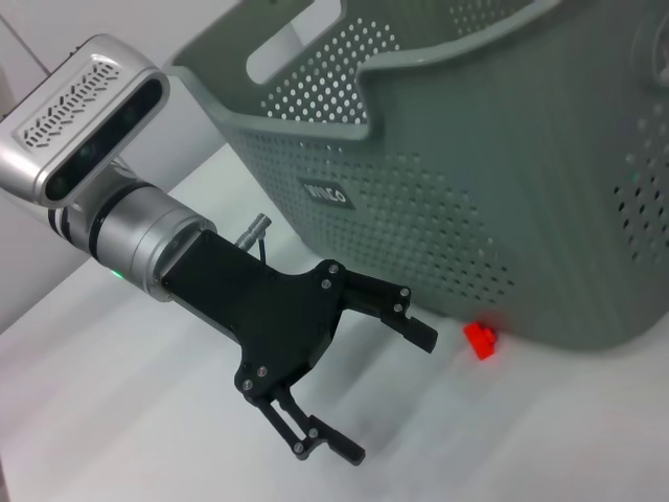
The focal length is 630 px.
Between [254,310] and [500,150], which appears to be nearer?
[500,150]

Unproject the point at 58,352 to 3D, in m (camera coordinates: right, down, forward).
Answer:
(-0.301, 0.106, 0.682)

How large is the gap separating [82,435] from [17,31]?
0.510m

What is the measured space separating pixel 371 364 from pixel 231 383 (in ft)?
0.408

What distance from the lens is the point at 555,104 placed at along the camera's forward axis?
23.9cm

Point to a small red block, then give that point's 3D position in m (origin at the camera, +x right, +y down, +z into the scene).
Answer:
[481,339], at (0.083, 0.051, 0.375)

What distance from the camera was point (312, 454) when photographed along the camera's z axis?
39.5 centimetres

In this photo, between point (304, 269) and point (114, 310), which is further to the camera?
point (114, 310)

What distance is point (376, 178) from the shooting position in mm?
334

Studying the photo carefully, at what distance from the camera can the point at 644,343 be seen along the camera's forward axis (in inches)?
13.12

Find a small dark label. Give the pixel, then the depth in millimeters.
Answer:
(324, 196), 407 millimeters

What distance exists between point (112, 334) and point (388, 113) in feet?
1.537

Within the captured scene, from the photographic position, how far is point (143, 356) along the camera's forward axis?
58.4cm

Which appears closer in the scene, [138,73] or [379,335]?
[138,73]

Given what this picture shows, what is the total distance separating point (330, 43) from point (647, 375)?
0.386 metres

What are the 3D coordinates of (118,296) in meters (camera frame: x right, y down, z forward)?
(-0.245, 0.047, 0.704)

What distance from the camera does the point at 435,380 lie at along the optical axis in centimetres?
38.7

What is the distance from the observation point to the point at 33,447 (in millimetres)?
569

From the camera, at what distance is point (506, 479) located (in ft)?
1.042
